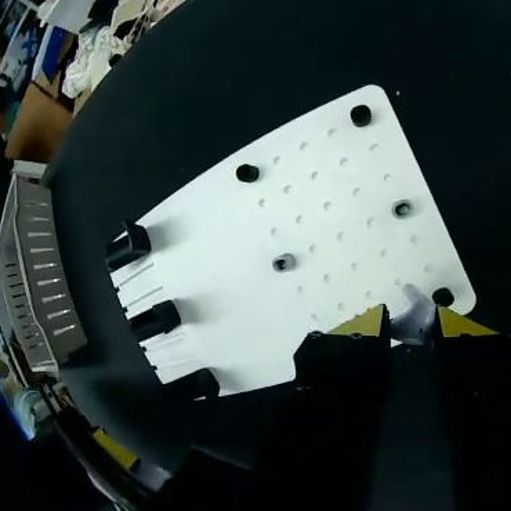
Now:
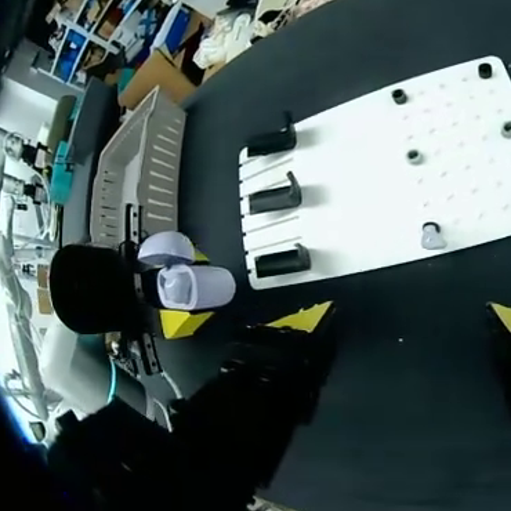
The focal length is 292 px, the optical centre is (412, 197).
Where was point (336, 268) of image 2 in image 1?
[246, 382]
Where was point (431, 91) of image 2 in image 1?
[290, 156]
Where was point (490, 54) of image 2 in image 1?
[370, 83]
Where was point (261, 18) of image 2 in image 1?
[116, 33]
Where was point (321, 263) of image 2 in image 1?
[228, 379]
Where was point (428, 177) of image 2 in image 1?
[308, 283]
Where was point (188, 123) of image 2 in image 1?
[55, 204]
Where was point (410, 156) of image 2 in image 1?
[278, 265]
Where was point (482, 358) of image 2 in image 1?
[419, 433]
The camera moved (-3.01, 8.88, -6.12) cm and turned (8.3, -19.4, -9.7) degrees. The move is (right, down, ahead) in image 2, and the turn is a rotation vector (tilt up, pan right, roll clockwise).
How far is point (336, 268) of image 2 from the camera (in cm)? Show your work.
Same point in image 1: (246, 382)
Lens distortion: too large to triangulate
Estimated depth ≈ 24.2 cm
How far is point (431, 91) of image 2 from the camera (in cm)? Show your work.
Same point in image 1: (290, 156)
Lens distortion: too large to triangulate
Estimated depth ≈ 24.9 cm
